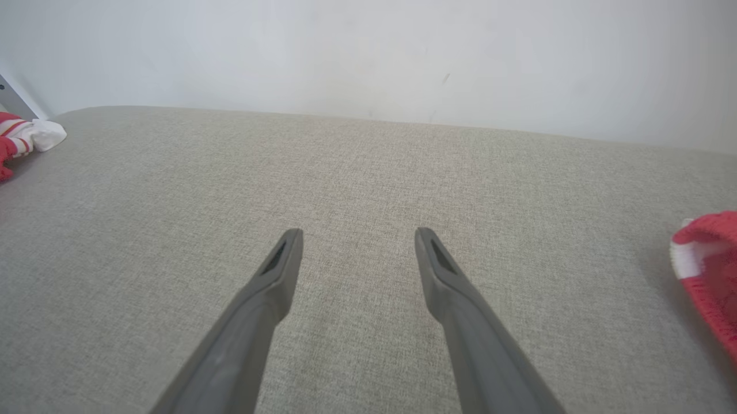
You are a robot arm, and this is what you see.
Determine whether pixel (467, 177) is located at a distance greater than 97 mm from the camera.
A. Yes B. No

A.

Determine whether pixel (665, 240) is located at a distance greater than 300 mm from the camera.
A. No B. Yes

A.

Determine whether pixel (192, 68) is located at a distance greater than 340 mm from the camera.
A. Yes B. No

A.

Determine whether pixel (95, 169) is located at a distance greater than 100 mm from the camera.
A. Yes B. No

A.

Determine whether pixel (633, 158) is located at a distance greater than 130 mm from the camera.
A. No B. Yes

B.

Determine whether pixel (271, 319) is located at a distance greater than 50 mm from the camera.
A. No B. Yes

B.

